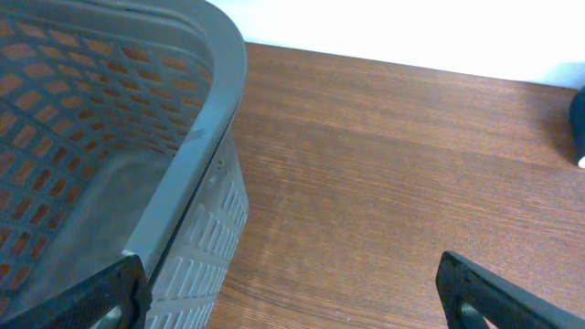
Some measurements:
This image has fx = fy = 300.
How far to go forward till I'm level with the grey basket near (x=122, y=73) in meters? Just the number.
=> 0.214
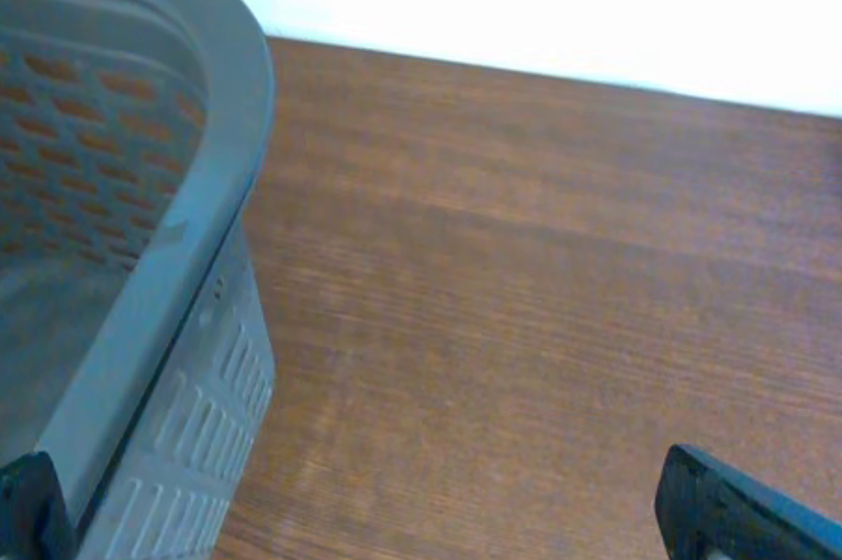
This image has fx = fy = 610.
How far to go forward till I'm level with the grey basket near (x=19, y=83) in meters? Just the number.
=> 0.202
